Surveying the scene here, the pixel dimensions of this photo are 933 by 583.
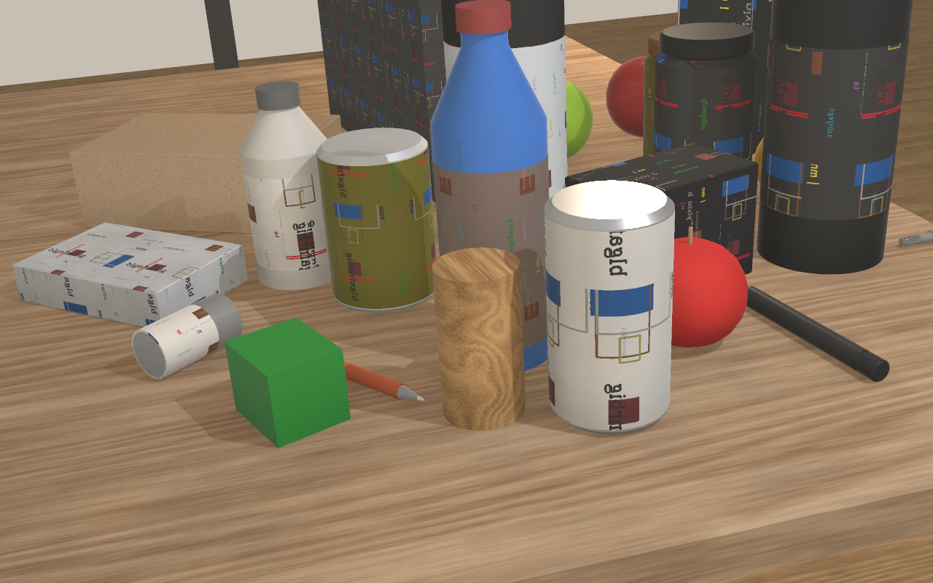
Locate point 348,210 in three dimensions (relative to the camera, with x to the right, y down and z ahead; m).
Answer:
(-0.077, -0.053, 0.681)

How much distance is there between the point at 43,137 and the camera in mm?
1179

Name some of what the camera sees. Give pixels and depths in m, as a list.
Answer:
- bottle [285,191]: 0.724 m

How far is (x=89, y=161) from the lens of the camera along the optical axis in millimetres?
871

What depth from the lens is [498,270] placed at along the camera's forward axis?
545mm

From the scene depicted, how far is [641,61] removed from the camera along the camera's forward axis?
1.016 metres

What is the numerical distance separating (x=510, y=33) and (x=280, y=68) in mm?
781

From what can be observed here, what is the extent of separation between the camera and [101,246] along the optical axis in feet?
2.544

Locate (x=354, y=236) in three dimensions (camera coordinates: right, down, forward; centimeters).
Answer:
(-7.3, -3.6, 68.7)

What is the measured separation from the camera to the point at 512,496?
0.514 metres

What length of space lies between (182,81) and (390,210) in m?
0.820

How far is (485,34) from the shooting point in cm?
56.2

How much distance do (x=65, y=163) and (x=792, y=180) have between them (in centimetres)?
73.3

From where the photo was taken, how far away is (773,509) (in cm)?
49.3

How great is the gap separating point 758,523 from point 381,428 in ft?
0.675

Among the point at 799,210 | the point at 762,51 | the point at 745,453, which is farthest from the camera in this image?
the point at 762,51

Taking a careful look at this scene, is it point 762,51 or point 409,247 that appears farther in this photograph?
point 762,51

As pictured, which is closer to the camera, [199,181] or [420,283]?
[420,283]
